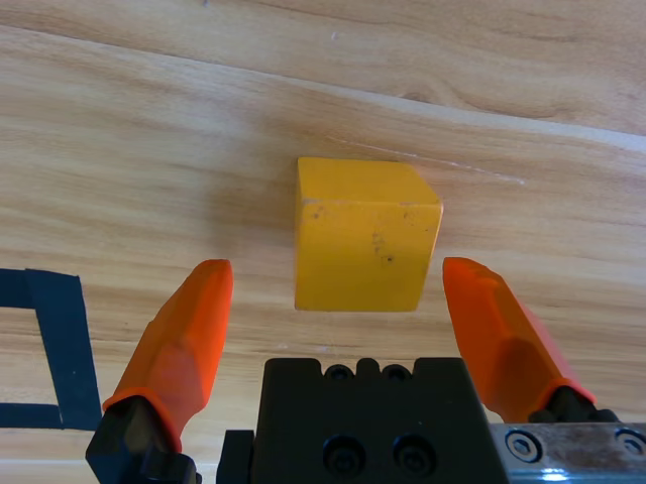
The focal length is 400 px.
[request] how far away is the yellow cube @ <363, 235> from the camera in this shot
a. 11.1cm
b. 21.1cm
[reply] a.
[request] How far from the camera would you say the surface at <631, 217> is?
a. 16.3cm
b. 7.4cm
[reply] a.
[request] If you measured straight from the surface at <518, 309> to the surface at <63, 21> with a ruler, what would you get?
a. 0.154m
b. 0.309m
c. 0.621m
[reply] a.
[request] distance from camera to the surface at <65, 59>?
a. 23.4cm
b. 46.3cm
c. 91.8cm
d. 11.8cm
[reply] d.
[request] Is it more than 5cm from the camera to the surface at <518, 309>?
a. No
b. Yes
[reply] b.
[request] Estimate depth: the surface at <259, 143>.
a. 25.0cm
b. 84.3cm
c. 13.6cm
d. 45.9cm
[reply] c.
